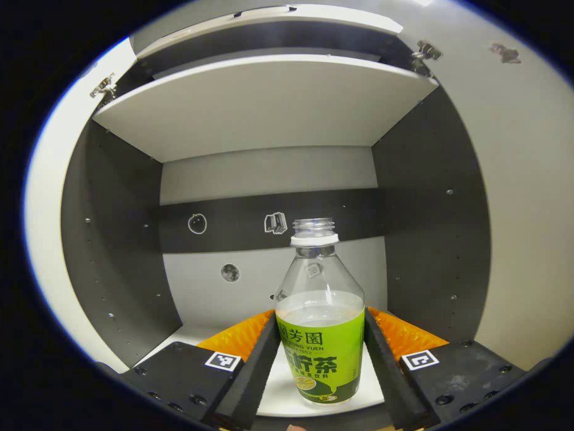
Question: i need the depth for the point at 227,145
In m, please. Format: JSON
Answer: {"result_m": 0.37}

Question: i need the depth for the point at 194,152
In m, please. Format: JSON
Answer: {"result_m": 0.38}

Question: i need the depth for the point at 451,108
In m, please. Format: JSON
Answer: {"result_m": 0.14}

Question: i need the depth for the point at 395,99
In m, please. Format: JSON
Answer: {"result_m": 0.22}

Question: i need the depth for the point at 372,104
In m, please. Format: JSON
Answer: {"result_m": 0.24}

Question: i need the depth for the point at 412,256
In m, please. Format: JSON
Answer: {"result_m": 0.28}

